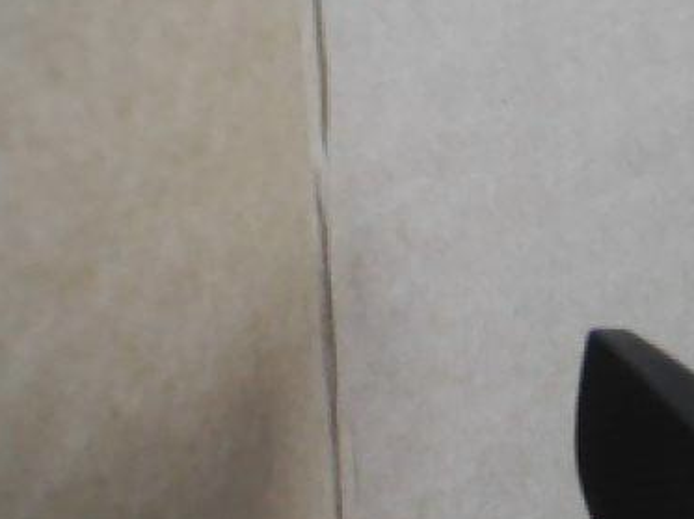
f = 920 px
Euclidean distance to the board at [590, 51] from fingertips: 3 in
